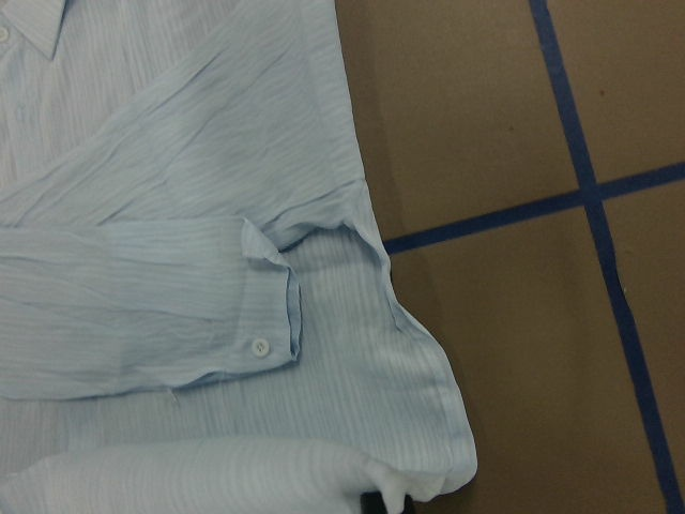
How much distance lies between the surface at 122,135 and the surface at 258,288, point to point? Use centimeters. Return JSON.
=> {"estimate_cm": 16.0}
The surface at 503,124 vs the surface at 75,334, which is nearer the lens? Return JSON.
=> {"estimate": "surface at 503,124"}
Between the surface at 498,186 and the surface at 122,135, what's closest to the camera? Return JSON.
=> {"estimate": "surface at 498,186"}
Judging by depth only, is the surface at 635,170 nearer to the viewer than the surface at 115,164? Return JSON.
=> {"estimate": true}
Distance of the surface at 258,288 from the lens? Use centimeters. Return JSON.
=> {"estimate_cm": 34.1}
